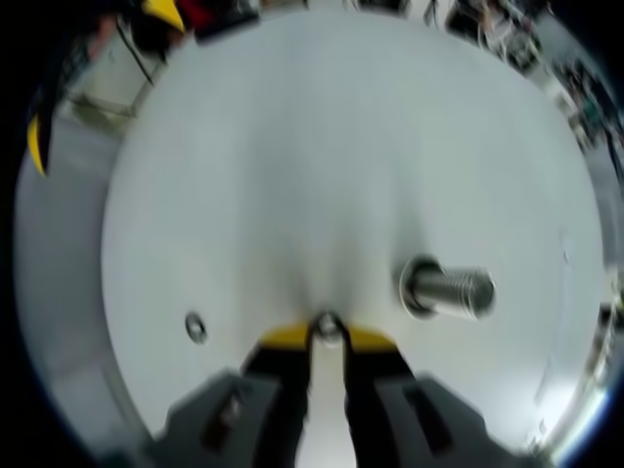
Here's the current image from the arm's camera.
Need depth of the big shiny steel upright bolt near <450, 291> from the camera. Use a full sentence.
The photo places the big shiny steel upright bolt near <450, 291> at a depth of 2.9 inches.
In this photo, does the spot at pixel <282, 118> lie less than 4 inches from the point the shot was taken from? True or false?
false
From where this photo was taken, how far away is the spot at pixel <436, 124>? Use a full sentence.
The spot at pixel <436, 124> appears at a camera distance of 5.8 inches.
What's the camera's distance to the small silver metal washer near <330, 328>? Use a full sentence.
The z-distance from the camera to the small silver metal washer near <330, 328> is 4.8 inches.
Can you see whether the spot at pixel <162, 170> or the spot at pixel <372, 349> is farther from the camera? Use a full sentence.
Checking the spot at pixel <162, 170> against the spot at pixel <372, 349>, the farther from the camera turns out to be the spot at pixel <162, 170>.
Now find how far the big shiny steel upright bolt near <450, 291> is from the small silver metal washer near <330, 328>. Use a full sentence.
The small silver metal washer near <330, 328> and the big shiny steel upright bolt near <450, 291> sit about 3.0 inches from each other.
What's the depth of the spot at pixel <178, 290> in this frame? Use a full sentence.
Seen from the camera, the spot at pixel <178, 290> lies at a depth of 4.9 inches.
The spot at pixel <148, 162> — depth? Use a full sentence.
The camera depth at the spot at pixel <148, 162> is 5.5 inches.
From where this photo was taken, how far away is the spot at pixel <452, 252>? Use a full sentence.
The spot at pixel <452, 252> has a depth from the camera of 5.1 inches.
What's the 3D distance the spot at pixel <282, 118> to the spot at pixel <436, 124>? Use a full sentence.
The vector from the spot at pixel <282, 118> to the spot at pixel <436, 124> has a length of 5.4 inches.
